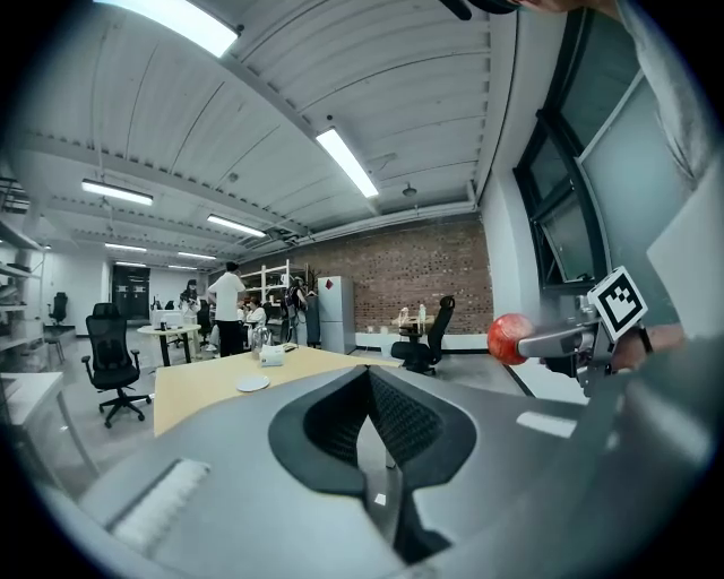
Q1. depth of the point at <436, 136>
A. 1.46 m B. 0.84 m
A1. A

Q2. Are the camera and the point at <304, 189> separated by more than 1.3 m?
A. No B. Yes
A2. B

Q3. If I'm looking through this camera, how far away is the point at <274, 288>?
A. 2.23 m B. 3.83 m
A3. B

